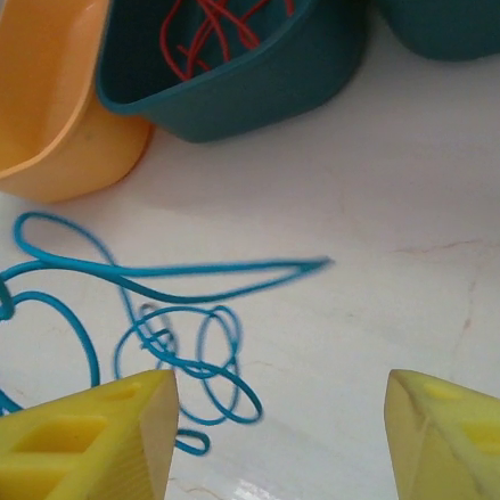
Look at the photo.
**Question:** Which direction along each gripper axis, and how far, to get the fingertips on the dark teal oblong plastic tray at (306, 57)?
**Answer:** Right 1.2 cm, up 5.2 cm, forward 15.8 cm.

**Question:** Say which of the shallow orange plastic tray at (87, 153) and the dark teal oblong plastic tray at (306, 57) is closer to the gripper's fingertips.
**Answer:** The dark teal oblong plastic tray.

